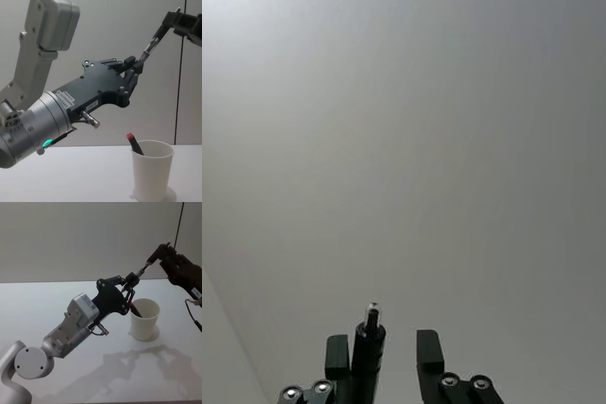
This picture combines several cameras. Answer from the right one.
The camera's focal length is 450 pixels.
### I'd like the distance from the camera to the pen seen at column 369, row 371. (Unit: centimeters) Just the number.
16.1

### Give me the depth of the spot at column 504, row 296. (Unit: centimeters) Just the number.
55.9

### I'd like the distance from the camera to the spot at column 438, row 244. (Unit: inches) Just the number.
23.2

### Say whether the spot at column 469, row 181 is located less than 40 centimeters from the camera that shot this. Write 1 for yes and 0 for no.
0

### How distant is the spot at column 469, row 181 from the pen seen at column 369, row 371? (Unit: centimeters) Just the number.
39.6

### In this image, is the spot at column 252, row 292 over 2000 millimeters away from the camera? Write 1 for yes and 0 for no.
0

